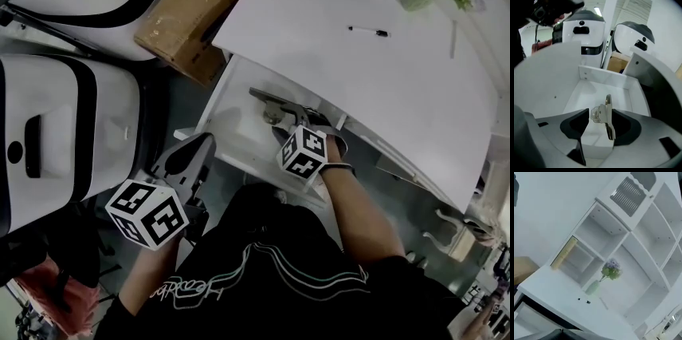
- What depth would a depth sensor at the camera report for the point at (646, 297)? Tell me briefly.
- Approximately 1061 millimeters.
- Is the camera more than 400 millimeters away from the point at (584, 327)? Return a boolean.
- false
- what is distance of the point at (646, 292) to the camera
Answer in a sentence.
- The point at (646, 292) sits about 1108 millimeters away.
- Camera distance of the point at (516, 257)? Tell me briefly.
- Estimated at 494 millimeters.
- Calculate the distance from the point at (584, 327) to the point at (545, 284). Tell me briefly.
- Just about 216 millimeters.
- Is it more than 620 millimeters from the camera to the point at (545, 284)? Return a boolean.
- false
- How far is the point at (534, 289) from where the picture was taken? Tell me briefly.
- Looks like 234 millimeters.
